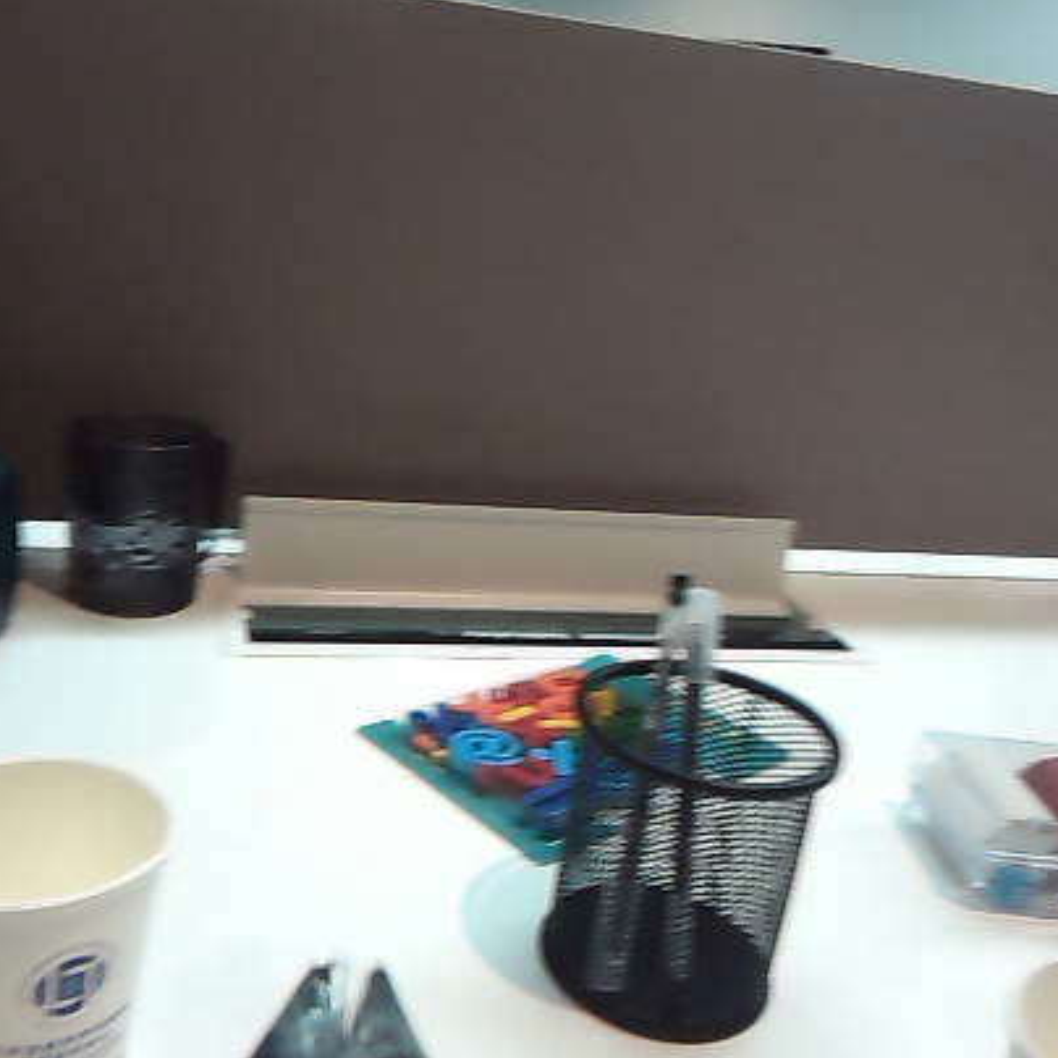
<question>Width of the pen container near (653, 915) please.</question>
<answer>roughly 7.5 cm</answer>
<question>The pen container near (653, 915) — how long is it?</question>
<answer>roughly 12.7 cm</answer>
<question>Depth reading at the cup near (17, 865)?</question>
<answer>roughly 34.5 cm</answer>
